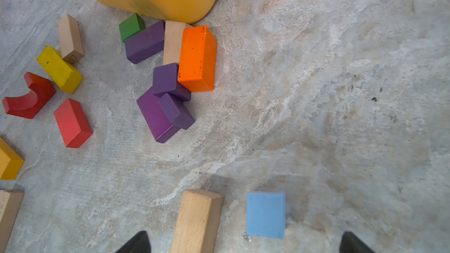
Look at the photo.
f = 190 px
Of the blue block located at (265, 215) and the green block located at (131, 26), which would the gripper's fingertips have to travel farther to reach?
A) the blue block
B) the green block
B
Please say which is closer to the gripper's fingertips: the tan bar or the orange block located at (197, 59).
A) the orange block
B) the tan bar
B
